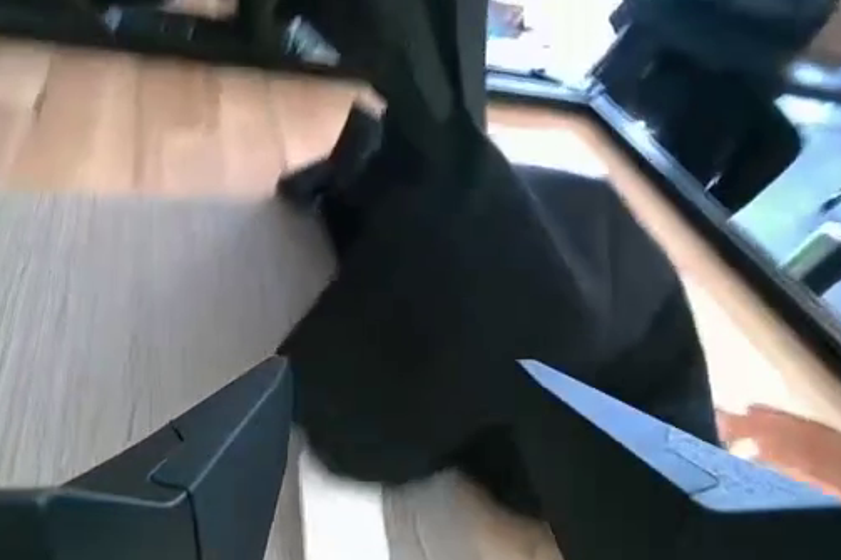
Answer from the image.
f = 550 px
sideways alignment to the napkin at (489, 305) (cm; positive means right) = 4
